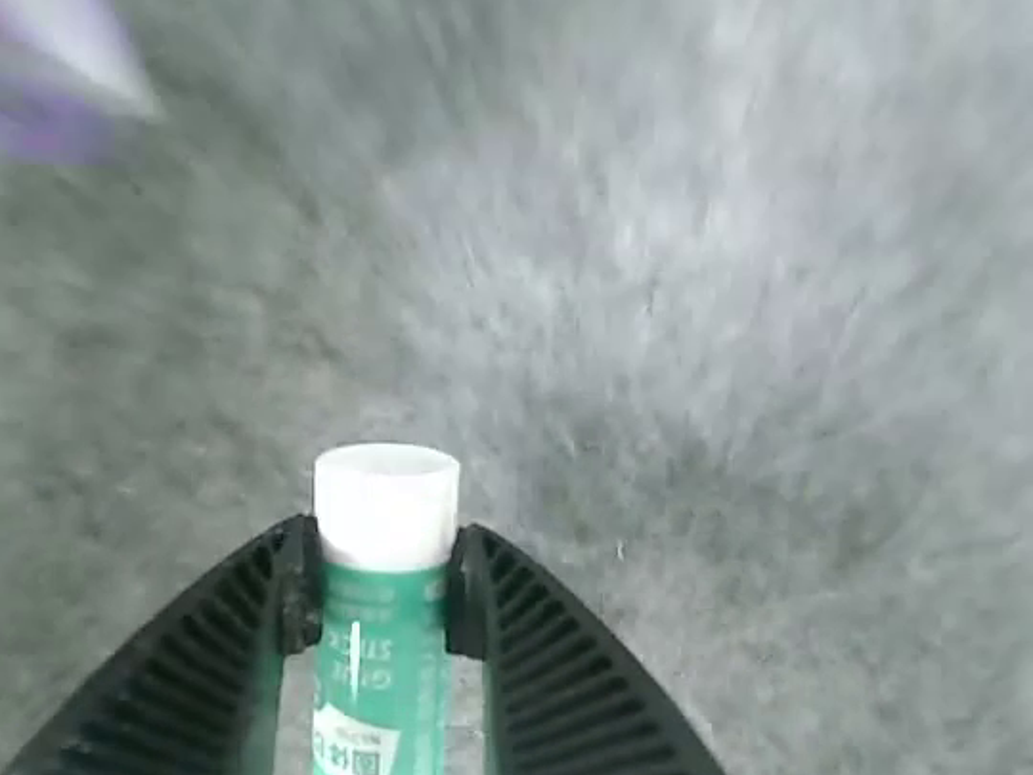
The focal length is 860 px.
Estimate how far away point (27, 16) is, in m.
0.180
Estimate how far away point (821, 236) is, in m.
0.186
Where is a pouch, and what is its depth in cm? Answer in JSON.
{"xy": [20, 44], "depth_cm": 18.0}
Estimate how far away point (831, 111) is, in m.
0.184
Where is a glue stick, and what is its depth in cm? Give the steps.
Pixel: (383, 504)
Opposite edges: (318, 656), (444, 657)
Span in pixels = √((444 − 318)² + (657 − 656)²) = 126 px
Real span ≈ 1.8 cm
Depth = focal length × real span / span in pixels = 860 × 1.8 / 126 = 12.3 cm
